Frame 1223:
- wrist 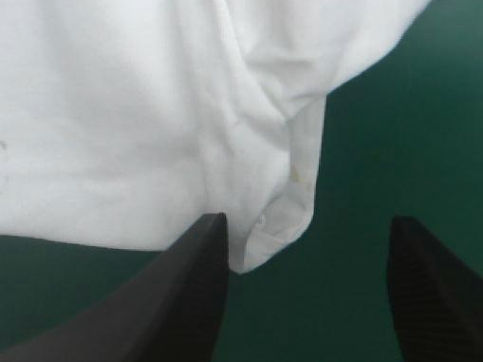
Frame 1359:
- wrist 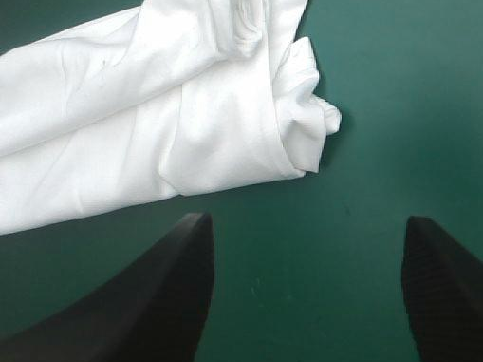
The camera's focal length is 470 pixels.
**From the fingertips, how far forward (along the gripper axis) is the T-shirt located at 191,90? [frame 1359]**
164 mm

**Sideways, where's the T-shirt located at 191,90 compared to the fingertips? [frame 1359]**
left by 68 mm

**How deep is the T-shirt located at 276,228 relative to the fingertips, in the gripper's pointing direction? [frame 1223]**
29 mm

